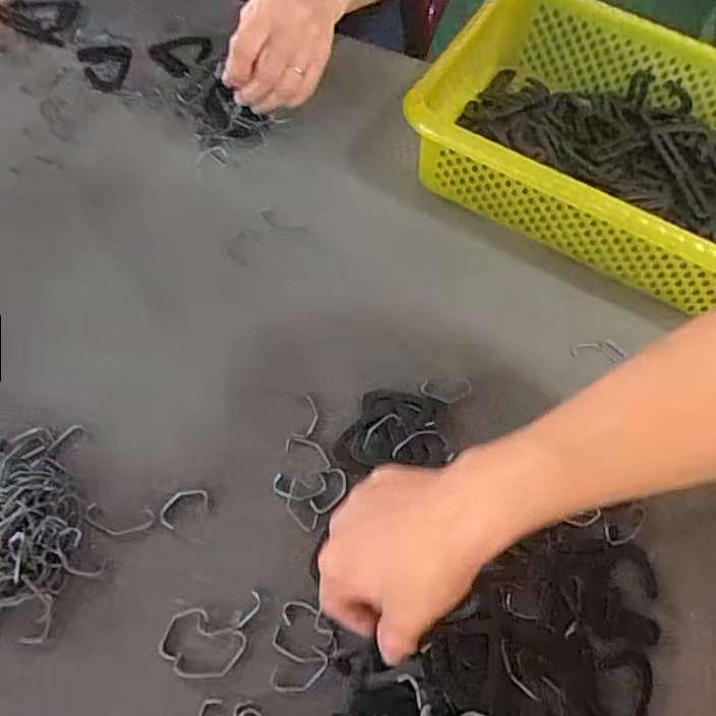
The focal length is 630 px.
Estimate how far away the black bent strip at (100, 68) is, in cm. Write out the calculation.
Endpoints: (77, 56), (132, 56)
Actual size ≈ 5.2 cm
Size in the image = 132 − 77 = 55 px
Depth = focal length × actual size ÷ size in the image = 630 × 5.2 ÷ 55 = 59.6 cm
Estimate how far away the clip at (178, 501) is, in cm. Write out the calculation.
Endpoints: (159, 521), (208, 491)
Actual size ≈ 3.7 cm
Size in the image = √((208 − 159)² + (521 − 491)²) = 57 px
Depth = focal length × actual size ÷ size in the image = 630 × 3.7 ÷ 57 = 40.9 cm
